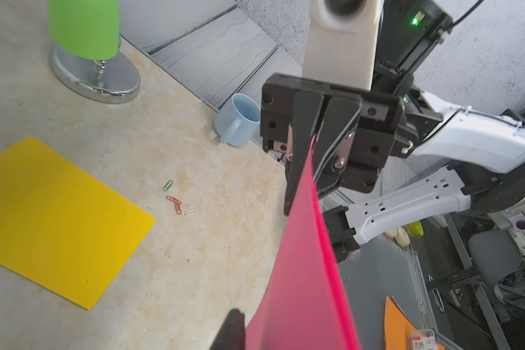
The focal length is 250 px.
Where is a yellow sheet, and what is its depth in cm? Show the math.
Location: (27, 216)
Edge pixels: (0, 264), (58, 154)
Size in the image = sqrt((58 - 0)^2 + (264 - 154)^2) = 124 px
Physical size ≈ 15.2 cm
Distance from the camera = focal length * physical size / size in the image = 250 * 15.2 / 124 = 30.6 cm
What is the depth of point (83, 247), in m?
0.331
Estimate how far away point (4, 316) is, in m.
0.260
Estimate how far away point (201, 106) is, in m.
0.638
